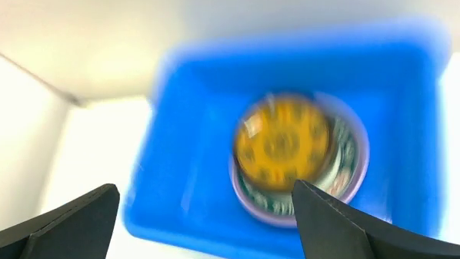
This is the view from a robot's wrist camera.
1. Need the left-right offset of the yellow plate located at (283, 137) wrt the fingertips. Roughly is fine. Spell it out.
Eleven centimetres to the right.
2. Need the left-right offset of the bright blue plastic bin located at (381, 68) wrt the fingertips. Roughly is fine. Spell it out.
Twenty-three centimetres to the right.
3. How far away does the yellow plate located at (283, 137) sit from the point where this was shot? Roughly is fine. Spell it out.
Forty-seven centimetres.
